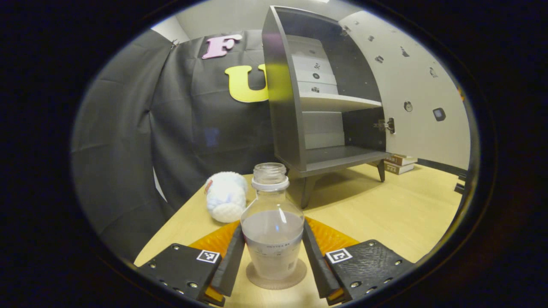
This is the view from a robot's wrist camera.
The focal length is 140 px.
Prompt: how far apart the grey cabinet located at <284, 107> and the white plush toy located at <225, 202>
Reply in plain English.
Response: Estimated: 33.6 cm.

Prompt: What is the depth value of the grey cabinet located at <284, 107>? Reply in plain English.
Response: The depth is 36.3 cm.

Prompt: What's the distance to the white plush toy located at <225, 202> from the camera position? Reply in plain English.
Response: Approximately 32.2 cm.

Prompt: Tell me: the surface at <309, 94> or the surface at <292, 252>, which is nearer the camera? Reply in plain English.
Response: The surface at <292, 252> is the nearer one.

Prompt: What's nearer the camera in this picture, the surface at <376, 179> or the surface at <244, 66>? Reply in plain English.
Response: The surface at <376, 179>, I think.

